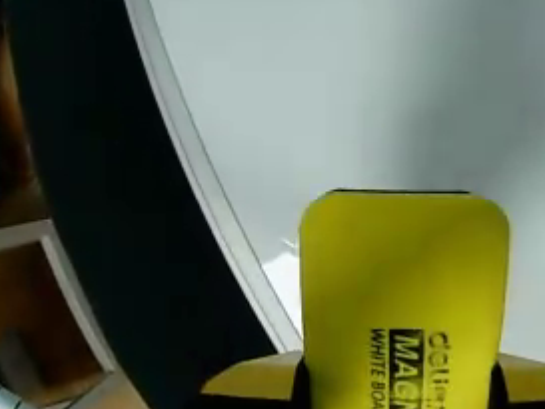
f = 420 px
The range from the camera to the eraser at pixel (404, 328) is 0.086 m.
The spot at pixel (442, 112) and the eraser at pixel (404, 328) are 0.156 m apart.
The spot at pixel (442, 112) sits 0.207 m from the camera.
